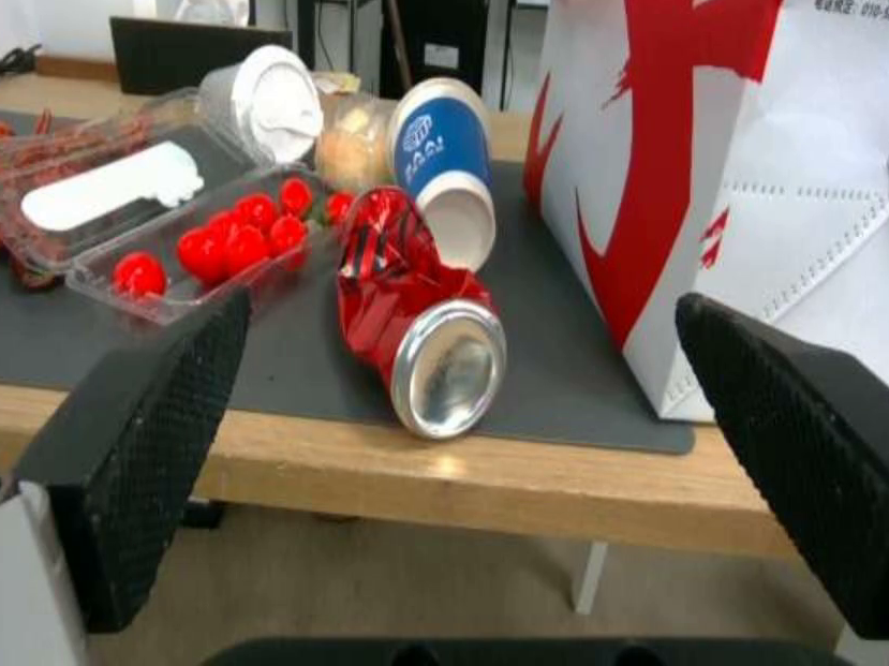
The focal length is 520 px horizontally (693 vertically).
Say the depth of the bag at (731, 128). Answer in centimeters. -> about 21.7 centimeters
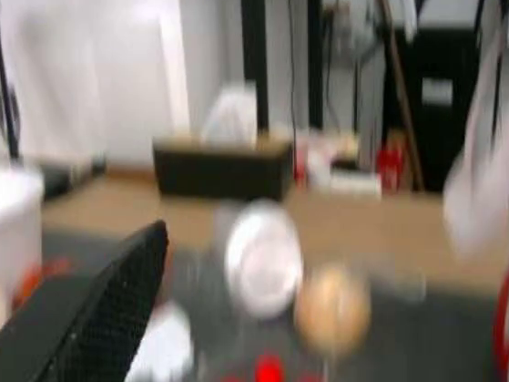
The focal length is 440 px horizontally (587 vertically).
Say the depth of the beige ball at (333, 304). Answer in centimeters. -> about 43.7 centimeters
